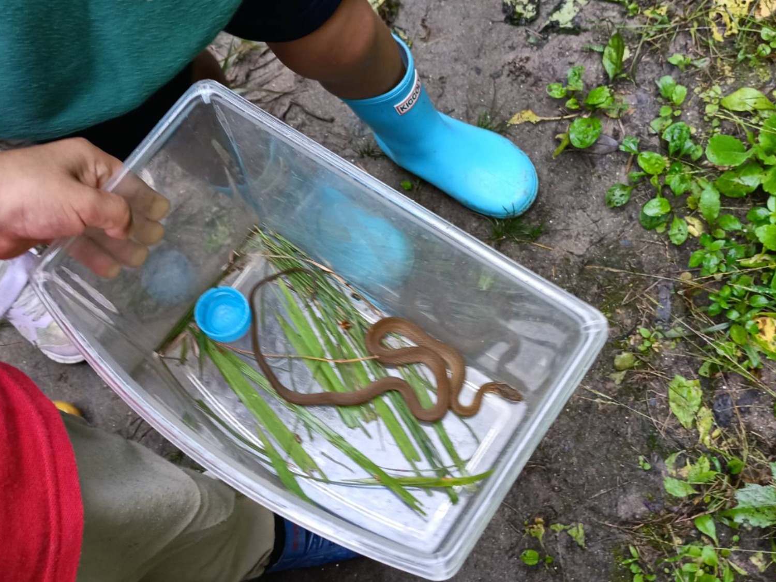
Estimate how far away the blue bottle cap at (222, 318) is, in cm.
71.8
